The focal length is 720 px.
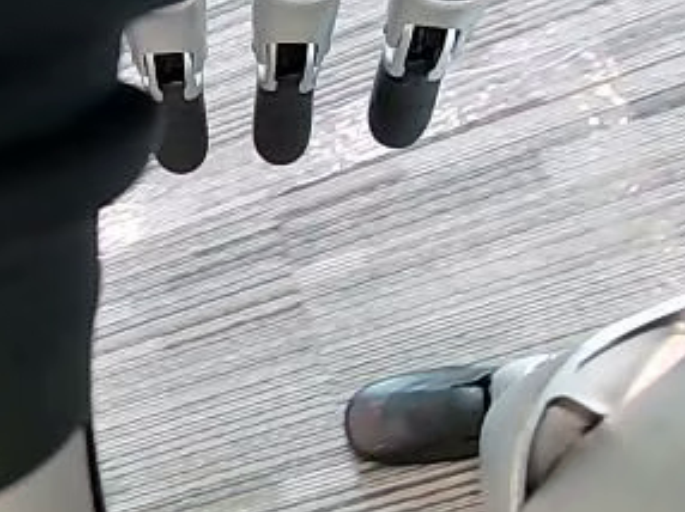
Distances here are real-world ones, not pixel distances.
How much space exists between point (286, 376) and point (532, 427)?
0.35m

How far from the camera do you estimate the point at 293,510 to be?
0.56 metres

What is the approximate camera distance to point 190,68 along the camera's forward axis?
157 millimetres

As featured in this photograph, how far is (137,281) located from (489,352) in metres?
0.28

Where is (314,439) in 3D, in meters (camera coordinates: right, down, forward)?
(-0.023, 0.140, 0.567)

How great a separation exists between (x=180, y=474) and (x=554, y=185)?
364 mm

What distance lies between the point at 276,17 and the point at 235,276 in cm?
43.6

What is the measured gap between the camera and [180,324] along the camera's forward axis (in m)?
0.58

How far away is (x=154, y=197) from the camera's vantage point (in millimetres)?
594

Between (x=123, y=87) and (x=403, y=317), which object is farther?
(x=403, y=317)

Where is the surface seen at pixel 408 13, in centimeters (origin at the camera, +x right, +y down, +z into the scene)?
(1.3, -4.8, 14.6)

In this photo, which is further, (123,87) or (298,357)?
(298,357)

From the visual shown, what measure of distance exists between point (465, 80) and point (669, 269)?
0.661 feet

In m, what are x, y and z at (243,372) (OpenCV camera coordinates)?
(-0.079, 0.092, 0.575)

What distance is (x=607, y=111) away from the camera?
1.926 ft

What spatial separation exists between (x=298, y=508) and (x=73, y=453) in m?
0.53

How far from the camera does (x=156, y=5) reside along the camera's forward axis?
64mm

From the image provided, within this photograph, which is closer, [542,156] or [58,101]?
[58,101]

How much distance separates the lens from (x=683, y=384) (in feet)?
0.59

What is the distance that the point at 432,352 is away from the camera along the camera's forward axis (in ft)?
1.87

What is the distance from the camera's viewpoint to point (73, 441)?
0.06 m
